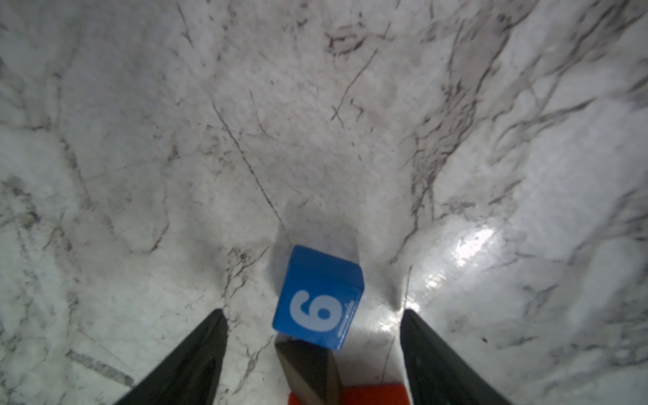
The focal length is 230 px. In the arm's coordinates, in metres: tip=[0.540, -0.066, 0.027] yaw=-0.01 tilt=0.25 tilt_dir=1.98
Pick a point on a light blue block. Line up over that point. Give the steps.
Light blue block: at (322, 289)
Spot straight below the gripper: (312, 323)
Offset right in the image: about 0.005 m
Offset up in the image: about 0.018 m
Image right, in the arm's axes = (cos(yaw), sin(yaw)) = (cos(-0.01), sin(-0.01)) = (1.000, -0.010)
Image up, in the arm's axes = (-sin(yaw), cos(yaw)) = (0.010, 1.000)
Move = offset right * image right + offset up * image up = 0.005 * (1.000, -0.010) + 0.018 * (0.010, 1.000) = (0.005, 0.018) m
New position = tip + move = (0.540, -0.066) + (0.005, 0.018) = (0.545, -0.048) m
Distance to move = sqrt(0.005^2 + 0.018^2) = 0.019 m
Already lined up (within 0.02 m)? 0.019 < 0.02, so yes
